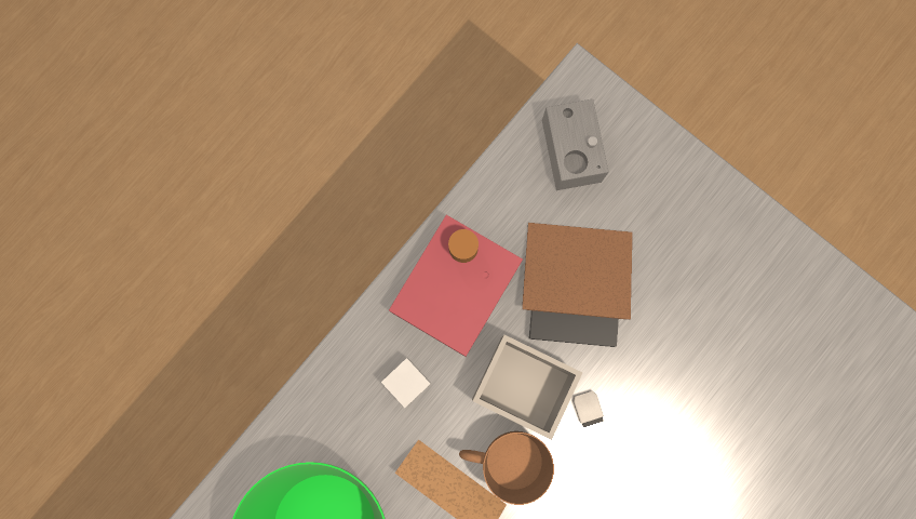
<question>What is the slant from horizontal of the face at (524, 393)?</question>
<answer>roughly 0 degrees</answer>
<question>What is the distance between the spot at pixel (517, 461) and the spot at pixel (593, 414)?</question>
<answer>roughly 0.118 metres</answer>
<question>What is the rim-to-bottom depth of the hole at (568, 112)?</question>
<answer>roughly 0.012 metres</answer>
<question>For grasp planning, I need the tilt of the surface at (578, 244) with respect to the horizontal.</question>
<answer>roughly 14 degrees</answer>
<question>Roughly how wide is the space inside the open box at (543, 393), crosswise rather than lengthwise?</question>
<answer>roughly 0.079 metres</answer>
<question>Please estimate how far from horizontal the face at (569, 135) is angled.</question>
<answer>roughly 0 degrees</answer>
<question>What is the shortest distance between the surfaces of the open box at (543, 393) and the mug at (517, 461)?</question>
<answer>roughly 0.005 metres</answer>
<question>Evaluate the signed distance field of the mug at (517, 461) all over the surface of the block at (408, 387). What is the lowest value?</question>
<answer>roughly 0.088 metres</answer>
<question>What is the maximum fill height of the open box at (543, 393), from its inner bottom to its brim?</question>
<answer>roughly 0.080 metres</answer>
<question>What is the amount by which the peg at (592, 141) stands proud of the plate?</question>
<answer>roughly 0.012 metres</answer>
